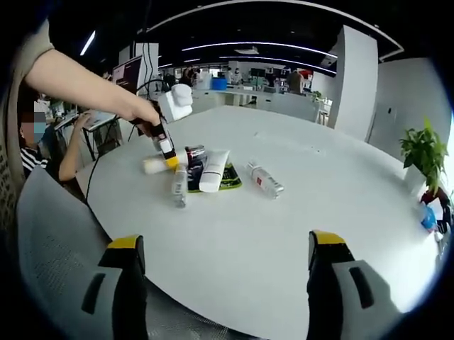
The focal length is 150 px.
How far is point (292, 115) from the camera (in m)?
1.092
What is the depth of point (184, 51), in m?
4.214
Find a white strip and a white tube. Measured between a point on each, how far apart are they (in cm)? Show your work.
White strip: at (277, 59), depth ≈ 415.8 cm
White tube: at (213, 170), depth ≈ 31.6 cm
Gap across the image ≈ 446.0 cm
Depth gap = 415.8 - 31.6 = 384.2 cm
Distance = sqrt(gap across the image^2 + depth gap^2) = sqrt(446.0^2 + 384.2^2) = 588.7 cm
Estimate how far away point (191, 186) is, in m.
0.318
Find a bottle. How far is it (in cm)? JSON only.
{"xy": [262, 178], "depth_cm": 31.0}
